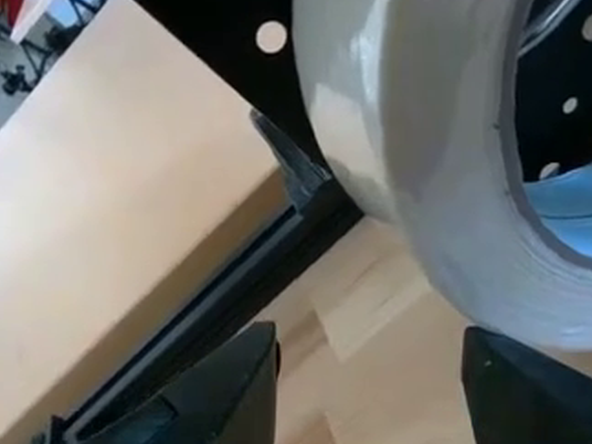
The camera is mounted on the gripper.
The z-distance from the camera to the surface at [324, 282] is 24 cm.
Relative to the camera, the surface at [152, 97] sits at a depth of 51 cm.
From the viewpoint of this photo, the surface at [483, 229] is 10 cm away.
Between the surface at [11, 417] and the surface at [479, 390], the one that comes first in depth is the surface at [479, 390].
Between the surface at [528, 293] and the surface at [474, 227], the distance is 2 cm.
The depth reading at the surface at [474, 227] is 10 cm.
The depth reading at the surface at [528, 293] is 11 cm.
